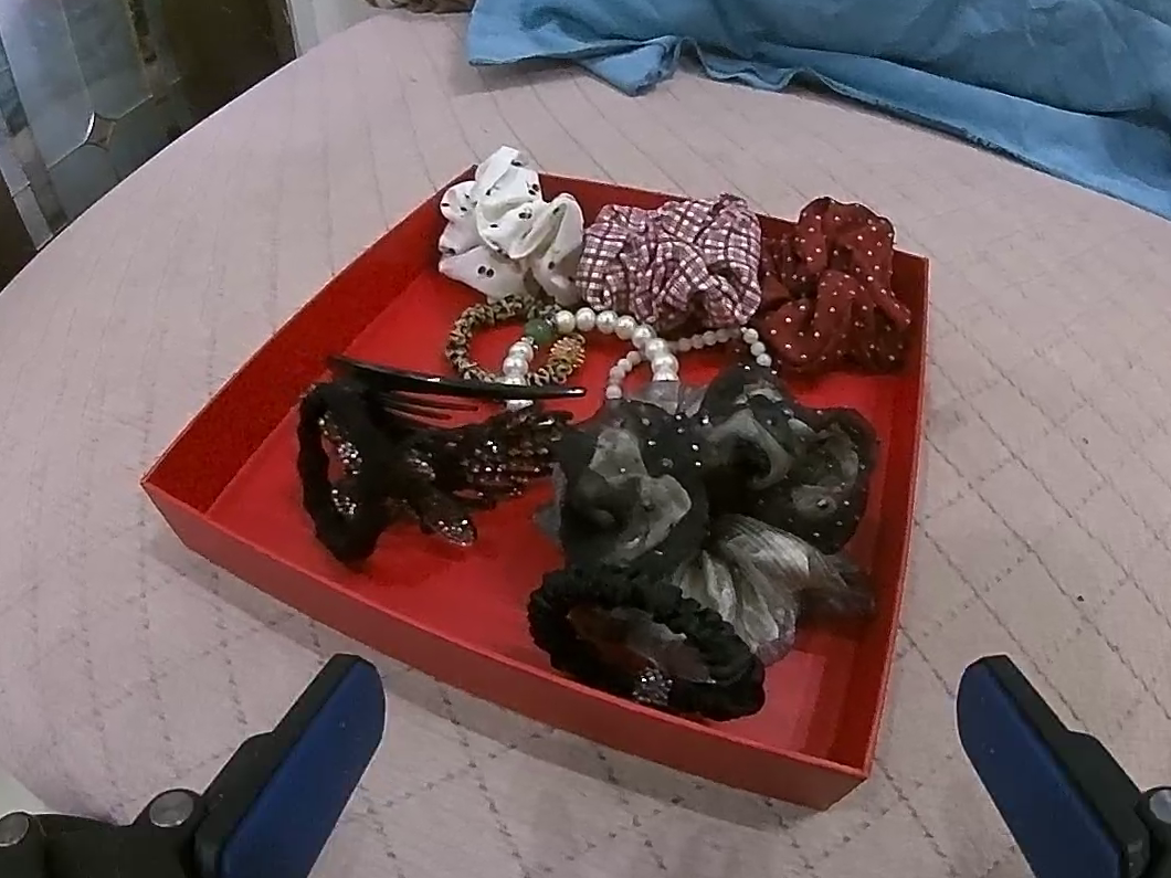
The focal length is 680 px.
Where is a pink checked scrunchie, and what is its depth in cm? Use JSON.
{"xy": [681, 263], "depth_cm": 25.4}
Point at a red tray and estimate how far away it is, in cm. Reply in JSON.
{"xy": [423, 602], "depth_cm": 19.5}
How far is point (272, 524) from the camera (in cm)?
20.8
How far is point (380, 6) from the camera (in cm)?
67.6
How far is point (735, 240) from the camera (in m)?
0.27
